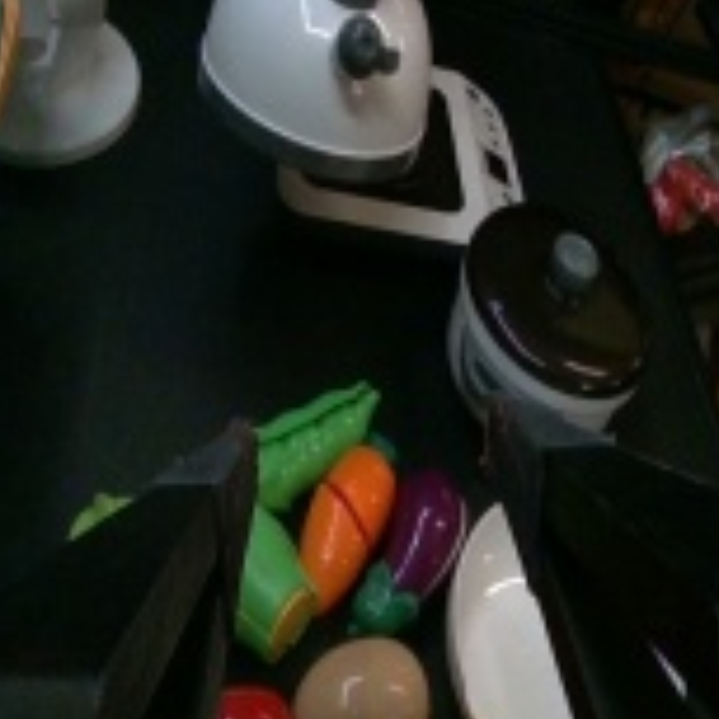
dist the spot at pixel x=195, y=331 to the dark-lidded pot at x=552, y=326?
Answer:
Approximately 20.5 centimetres.
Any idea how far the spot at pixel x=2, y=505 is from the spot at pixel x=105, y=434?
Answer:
Approximately 5.5 centimetres.
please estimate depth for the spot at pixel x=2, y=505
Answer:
Approximately 35.3 centimetres.
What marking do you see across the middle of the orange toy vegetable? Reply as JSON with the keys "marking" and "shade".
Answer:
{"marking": "line", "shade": "dark"}
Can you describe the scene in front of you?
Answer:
I'm looking down at a dark surface, with several glossy, colourful toy-like food pieces, including an eggplant, near my gripper's jaws. Beyond them are a pale pot and a white item with a dark knob. Part of a white dish is also visible near my right jaw.
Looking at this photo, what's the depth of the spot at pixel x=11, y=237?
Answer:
Approximately 43.3 centimetres.
